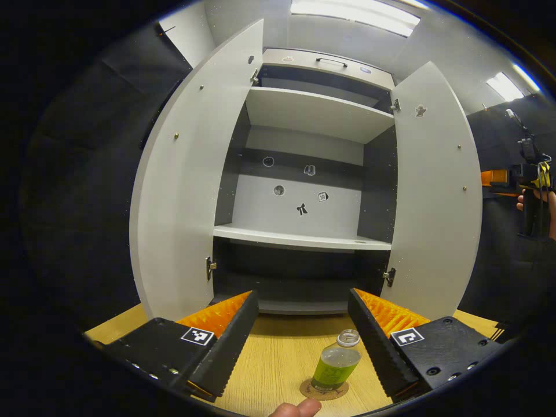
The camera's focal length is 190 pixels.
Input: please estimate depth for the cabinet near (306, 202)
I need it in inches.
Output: 26.9 in
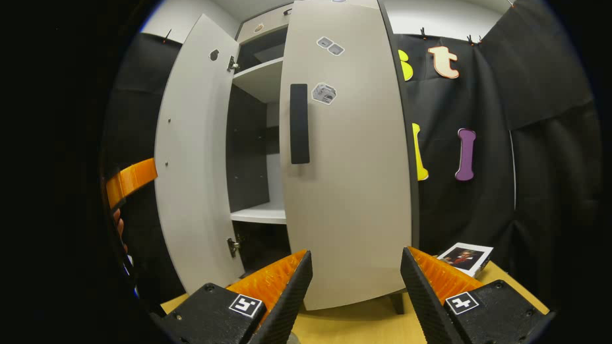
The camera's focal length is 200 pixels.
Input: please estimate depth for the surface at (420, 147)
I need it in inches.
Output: 29.2 in
